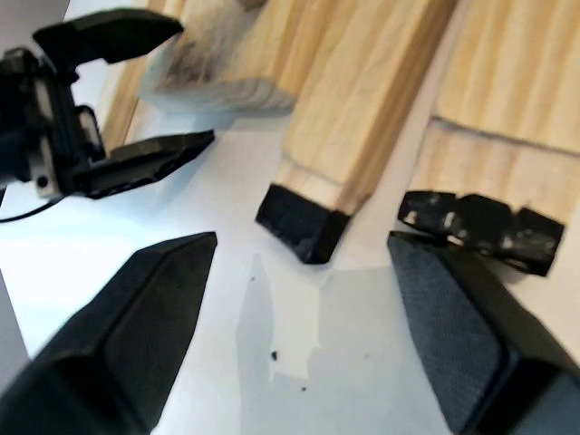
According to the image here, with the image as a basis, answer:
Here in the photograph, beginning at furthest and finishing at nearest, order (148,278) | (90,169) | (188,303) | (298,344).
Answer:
(90,169)
(298,344)
(188,303)
(148,278)

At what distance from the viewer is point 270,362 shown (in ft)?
0.391

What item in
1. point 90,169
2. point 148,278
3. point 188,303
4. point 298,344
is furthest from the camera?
point 90,169

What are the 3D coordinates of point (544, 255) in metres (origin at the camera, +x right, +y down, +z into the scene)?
(0.061, 0.006, 0.067)

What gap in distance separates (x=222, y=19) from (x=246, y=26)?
0.030 metres

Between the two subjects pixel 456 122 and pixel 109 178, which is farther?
pixel 109 178

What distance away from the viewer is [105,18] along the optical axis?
0.525 feet

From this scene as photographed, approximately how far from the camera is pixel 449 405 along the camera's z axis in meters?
0.066

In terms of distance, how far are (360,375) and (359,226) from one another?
0.176ft

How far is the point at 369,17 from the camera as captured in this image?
10.3 centimetres

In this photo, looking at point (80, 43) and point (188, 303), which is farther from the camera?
point (80, 43)

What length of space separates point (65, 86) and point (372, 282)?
20.6cm

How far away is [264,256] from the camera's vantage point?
13.1 cm

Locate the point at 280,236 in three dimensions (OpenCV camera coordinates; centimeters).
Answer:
(-0.6, 0.2, 11.3)

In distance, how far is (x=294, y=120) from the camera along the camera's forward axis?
118 mm

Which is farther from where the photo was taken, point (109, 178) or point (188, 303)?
point (109, 178)

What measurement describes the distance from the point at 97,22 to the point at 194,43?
54mm

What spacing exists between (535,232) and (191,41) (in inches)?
8.24

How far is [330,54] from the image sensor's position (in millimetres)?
116

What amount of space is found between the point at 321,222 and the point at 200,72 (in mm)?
129

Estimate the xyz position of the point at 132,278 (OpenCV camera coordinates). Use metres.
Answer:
(-0.037, 0.011, 0.063)

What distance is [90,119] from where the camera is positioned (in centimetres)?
17.0

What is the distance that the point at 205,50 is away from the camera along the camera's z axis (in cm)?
16.6
